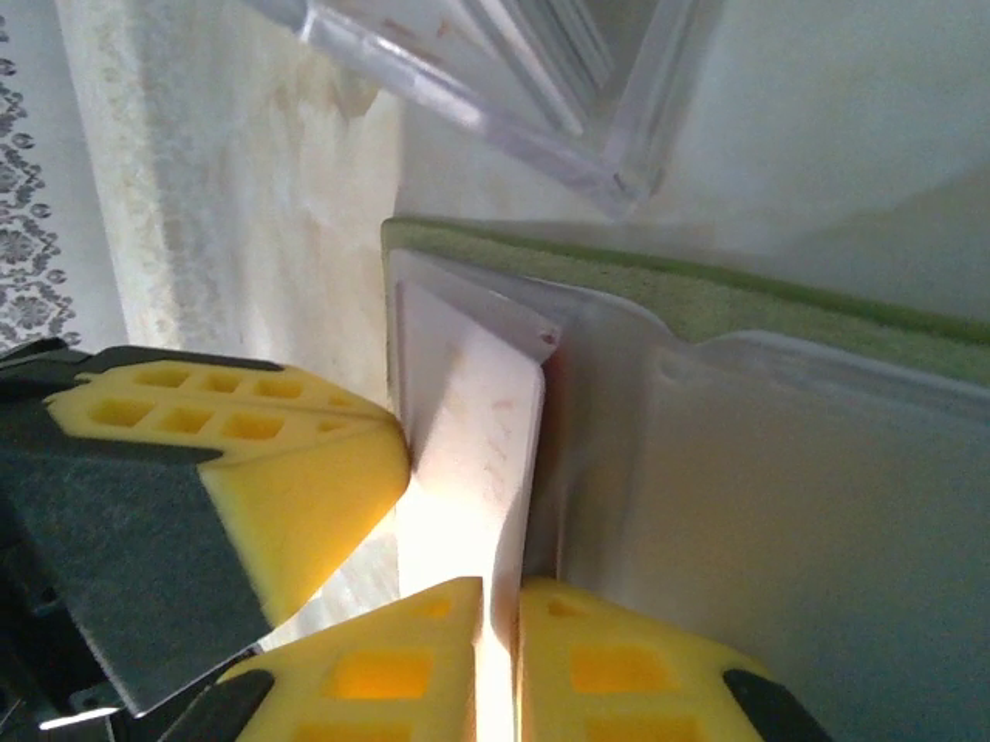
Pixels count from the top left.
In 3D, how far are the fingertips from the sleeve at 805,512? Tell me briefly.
The gap from the gripper tips to the sleeve at 805,512 is around 4.6cm.
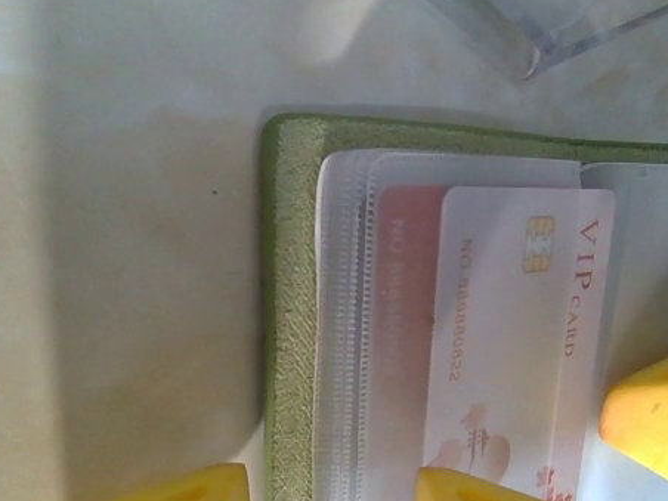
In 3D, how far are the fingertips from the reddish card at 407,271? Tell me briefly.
The gap from the gripper tips to the reddish card at 407,271 is around 3.9cm.
